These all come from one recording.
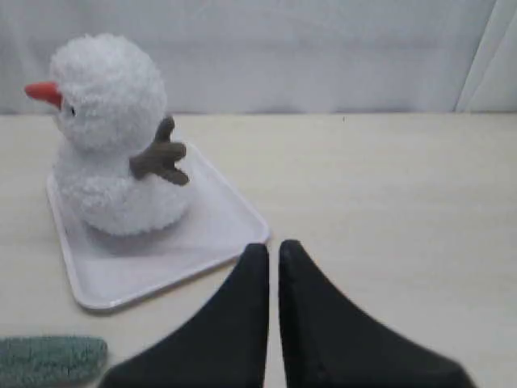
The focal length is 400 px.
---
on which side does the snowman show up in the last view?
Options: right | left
left

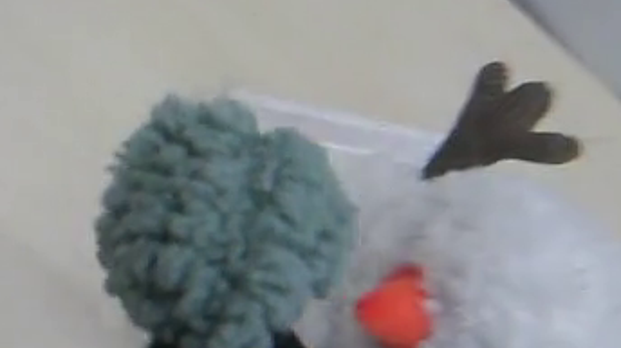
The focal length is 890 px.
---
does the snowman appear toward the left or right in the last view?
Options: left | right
right

